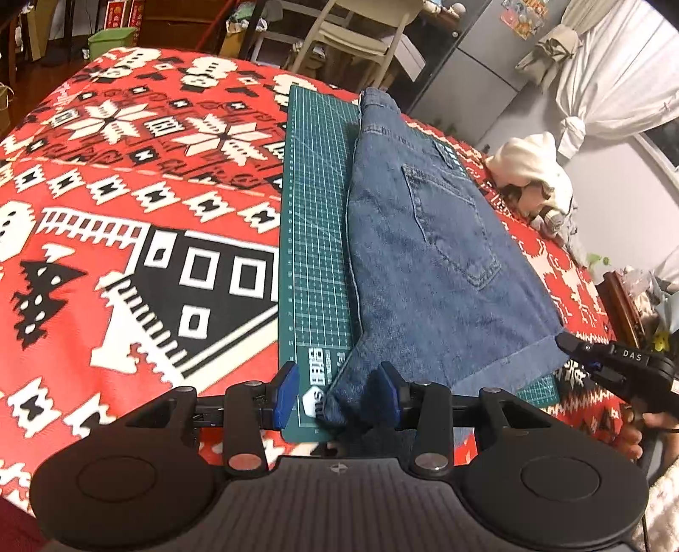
Is the gap between the camera and point (556, 332) smaller than 60cm? (Y/N) -> Y
Who is nearer to the camera, point (368, 331) or point (268, 154)? -> point (368, 331)
In this photo, does point (305, 175) lie less than 20cm from the point the shot was taken from? (Y/N) -> N
